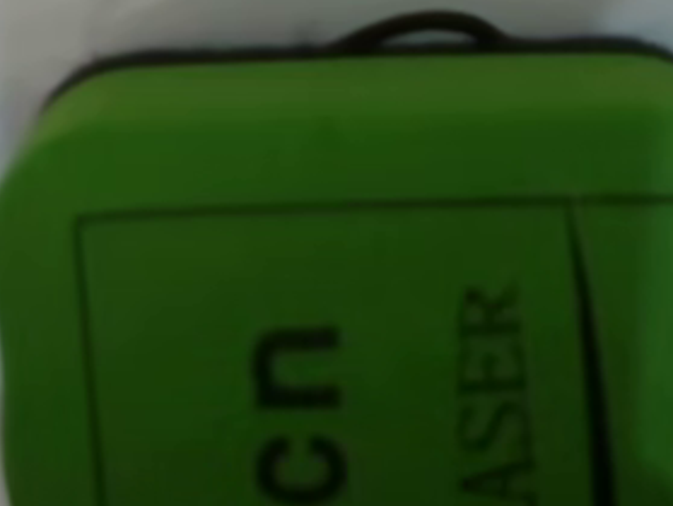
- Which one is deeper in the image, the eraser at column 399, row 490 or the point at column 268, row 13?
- the point at column 268, row 13
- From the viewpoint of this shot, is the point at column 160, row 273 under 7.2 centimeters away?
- no
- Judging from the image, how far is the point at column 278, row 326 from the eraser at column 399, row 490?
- roughly 0.015 meters
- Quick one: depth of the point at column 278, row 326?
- roughly 0.102 meters
